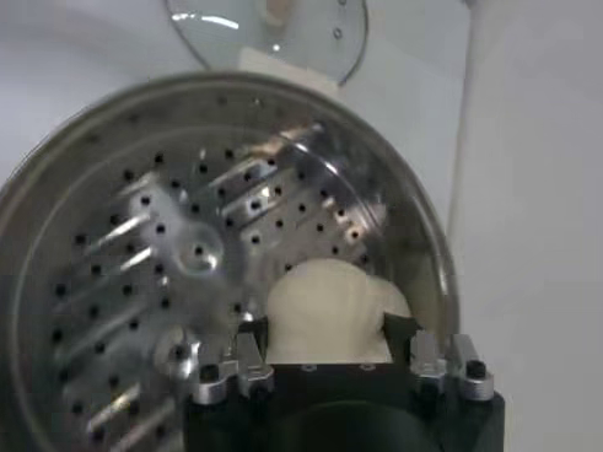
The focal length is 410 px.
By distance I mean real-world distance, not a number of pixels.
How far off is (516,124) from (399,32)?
8.83 inches

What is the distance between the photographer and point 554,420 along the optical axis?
374 mm

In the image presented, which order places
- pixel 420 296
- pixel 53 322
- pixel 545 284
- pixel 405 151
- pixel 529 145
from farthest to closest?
pixel 405 151
pixel 529 145
pixel 545 284
pixel 420 296
pixel 53 322

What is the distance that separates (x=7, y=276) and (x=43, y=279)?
29 mm

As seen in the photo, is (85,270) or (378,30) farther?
(378,30)

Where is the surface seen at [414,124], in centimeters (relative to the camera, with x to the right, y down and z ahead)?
(16.0, -14.3, 57.4)

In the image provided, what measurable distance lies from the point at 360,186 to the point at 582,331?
0.258 metres

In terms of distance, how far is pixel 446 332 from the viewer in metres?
0.284

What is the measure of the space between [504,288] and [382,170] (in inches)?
10.37

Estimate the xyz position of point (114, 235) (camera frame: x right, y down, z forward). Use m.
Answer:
(-0.129, 0.006, 0.285)

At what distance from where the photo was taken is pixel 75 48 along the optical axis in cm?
45.6

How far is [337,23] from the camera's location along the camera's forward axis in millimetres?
573

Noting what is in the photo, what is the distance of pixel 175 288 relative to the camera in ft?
0.958

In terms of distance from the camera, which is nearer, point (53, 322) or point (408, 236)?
point (53, 322)

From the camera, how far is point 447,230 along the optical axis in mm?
552

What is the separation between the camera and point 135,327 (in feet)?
0.913

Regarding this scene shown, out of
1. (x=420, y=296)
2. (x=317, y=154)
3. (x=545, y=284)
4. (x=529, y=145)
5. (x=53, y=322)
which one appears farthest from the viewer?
(x=529, y=145)

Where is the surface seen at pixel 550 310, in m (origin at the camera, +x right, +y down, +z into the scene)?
(0.258, 0.087, 0.411)

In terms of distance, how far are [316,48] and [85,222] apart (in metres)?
0.400

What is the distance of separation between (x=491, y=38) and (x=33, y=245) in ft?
2.114

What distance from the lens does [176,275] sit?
0.294 meters

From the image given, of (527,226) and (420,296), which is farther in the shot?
(527,226)

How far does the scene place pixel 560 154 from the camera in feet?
1.469
